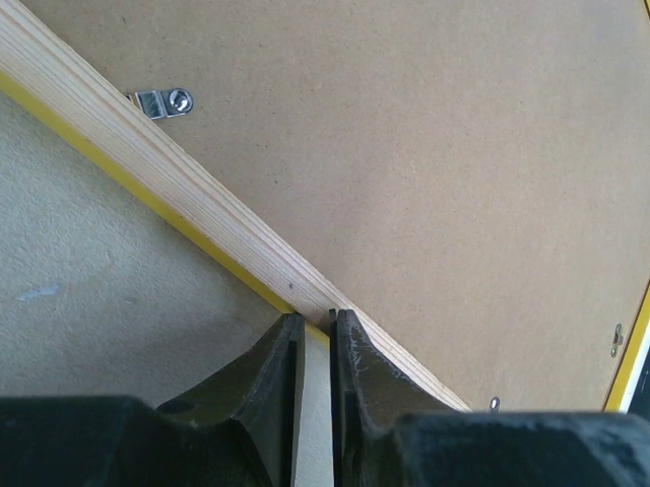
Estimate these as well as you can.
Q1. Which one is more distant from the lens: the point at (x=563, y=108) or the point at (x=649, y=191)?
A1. That's the point at (x=649, y=191).

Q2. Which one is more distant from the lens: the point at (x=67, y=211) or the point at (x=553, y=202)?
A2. That's the point at (x=553, y=202).

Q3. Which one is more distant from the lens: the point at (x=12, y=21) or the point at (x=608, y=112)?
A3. That's the point at (x=608, y=112).

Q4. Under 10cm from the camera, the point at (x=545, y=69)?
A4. no

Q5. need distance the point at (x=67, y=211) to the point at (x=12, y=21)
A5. I get 4.6cm.

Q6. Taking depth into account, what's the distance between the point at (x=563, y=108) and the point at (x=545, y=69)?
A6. Roughly 2.6cm in a straight line.

